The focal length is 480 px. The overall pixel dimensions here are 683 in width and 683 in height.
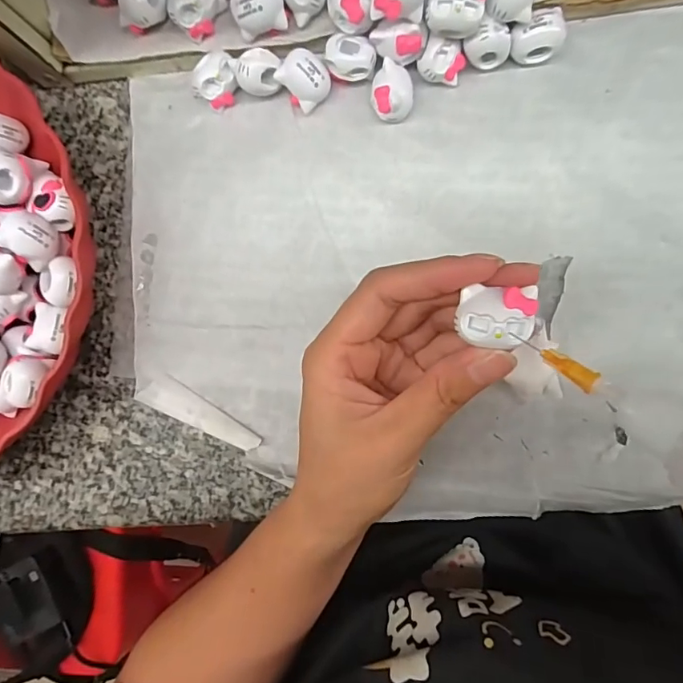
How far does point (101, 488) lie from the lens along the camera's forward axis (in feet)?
0.880

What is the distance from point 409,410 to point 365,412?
1.6cm

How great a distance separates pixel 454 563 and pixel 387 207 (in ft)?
0.696

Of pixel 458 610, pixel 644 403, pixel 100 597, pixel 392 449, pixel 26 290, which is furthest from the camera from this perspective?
pixel 100 597

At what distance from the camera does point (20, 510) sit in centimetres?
27.3

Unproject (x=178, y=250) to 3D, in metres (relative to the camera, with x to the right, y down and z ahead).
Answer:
(-0.088, -0.049, 0.258)

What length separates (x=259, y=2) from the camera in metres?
0.220

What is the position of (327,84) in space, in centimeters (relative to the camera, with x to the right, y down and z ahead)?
(-0.7, -12.9, 24.1)

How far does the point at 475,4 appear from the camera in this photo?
0.682 feet

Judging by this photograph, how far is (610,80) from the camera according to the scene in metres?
0.234

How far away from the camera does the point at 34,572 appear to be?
1.683 feet

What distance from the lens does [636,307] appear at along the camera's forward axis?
232mm

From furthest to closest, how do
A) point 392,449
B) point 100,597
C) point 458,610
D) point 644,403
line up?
point 100,597 > point 458,610 > point 392,449 > point 644,403

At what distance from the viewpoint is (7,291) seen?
0.743 ft

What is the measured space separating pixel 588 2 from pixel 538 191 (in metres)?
0.089

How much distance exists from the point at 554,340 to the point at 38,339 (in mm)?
259

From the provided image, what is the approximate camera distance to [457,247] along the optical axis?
24.2 centimetres

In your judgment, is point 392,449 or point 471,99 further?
point 471,99

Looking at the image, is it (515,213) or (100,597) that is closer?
(515,213)

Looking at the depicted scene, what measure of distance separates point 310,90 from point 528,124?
0.110 meters

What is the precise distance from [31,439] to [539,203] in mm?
303

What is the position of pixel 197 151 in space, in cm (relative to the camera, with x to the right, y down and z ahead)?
(-7.8, -10.3, 25.9)
